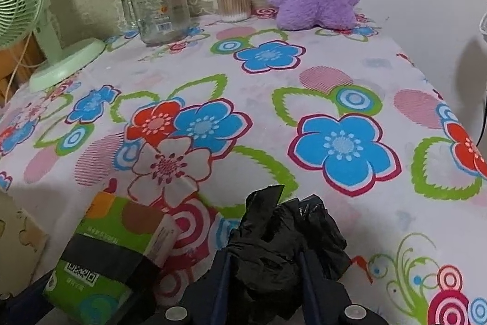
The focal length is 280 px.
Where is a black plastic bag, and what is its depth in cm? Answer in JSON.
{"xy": [265, 289], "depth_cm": 10.5}
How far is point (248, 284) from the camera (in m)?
0.106
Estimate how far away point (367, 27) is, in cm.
37.1
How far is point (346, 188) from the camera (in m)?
0.178
